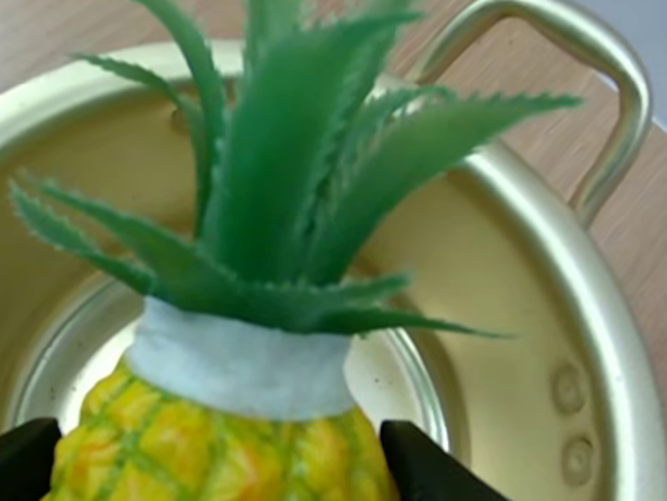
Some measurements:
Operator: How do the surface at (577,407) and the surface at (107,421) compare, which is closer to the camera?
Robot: the surface at (107,421)
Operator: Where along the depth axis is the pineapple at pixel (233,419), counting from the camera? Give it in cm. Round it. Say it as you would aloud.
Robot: nine centimetres
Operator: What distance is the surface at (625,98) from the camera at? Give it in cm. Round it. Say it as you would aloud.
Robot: fourteen centimetres
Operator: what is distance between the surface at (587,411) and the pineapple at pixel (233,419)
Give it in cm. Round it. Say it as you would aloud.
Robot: eight centimetres
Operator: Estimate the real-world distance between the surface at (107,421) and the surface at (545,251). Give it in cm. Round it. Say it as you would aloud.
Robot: ten centimetres
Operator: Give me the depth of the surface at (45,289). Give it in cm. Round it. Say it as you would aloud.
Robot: sixteen centimetres
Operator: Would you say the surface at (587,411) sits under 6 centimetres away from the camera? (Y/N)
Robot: N
